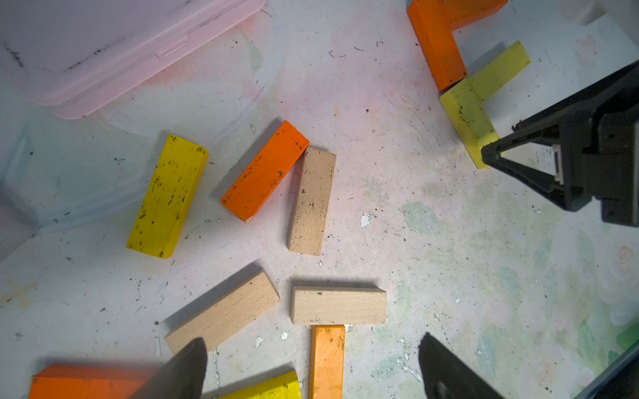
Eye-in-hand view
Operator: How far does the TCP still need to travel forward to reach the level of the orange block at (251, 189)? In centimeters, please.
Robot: 11.5
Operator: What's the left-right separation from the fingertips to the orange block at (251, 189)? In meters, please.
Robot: left 0.051
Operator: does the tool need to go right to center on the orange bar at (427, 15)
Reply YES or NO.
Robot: YES
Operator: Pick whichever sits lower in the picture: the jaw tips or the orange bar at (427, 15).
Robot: the jaw tips
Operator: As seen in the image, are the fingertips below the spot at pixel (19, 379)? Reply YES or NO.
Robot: NO
